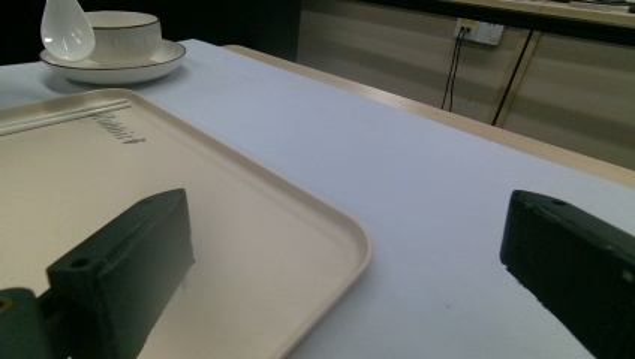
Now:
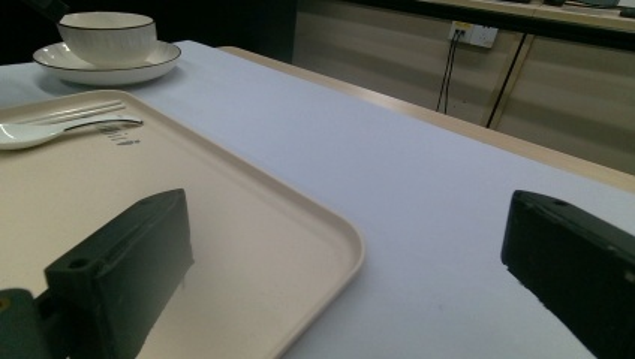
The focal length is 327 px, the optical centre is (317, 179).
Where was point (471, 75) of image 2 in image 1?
[476, 73]
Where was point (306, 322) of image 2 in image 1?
[313, 321]
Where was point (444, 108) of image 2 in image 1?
[449, 106]
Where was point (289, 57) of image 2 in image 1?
[294, 56]
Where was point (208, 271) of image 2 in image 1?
[215, 269]
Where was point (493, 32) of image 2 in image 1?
[499, 29]
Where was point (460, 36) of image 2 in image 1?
[465, 34]
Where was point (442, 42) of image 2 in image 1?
[447, 40]
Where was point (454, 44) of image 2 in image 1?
[459, 41]
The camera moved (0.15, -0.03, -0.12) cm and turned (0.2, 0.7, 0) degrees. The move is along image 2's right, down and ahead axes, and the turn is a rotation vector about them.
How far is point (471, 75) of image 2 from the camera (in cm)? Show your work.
Match in image 1: (476, 73)
Lens distortion: small
Corrected for the turn = (476, 73) rotated by (-0.2, -0.7, 0) degrees = (471, 75)
Parallax in x = 471 − 471 = 0 px, too small to triangulate
Depth by eye ≈ 133.3 cm
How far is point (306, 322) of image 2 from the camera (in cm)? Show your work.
Match in image 1: (313, 321)
Lens distortion: small
Corrected for the turn = (313, 321) rotated by (-0.2, -0.7, 0) degrees = (309, 322)
Parallax in x = 309 − 306 = 3 px, too small to triangulate
Depth by eye ≈ 16.5 cm
